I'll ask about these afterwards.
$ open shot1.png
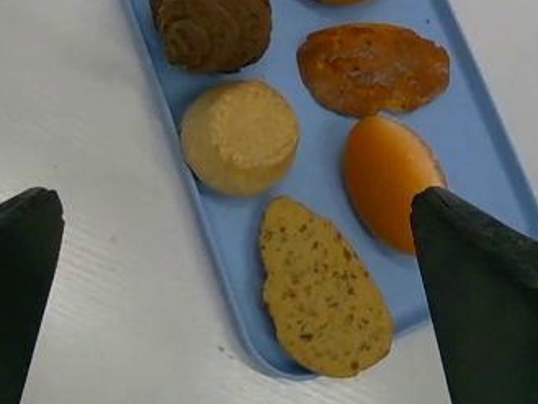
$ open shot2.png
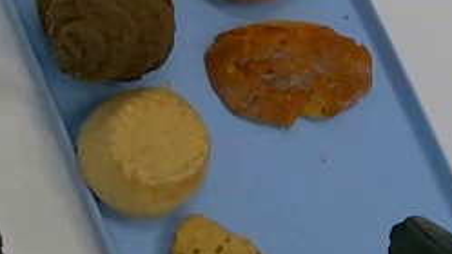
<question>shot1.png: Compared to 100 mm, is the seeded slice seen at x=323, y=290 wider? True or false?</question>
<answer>false</answer>
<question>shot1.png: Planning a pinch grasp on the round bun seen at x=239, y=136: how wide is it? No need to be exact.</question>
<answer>Around 62 mm, I'd say.</answer>
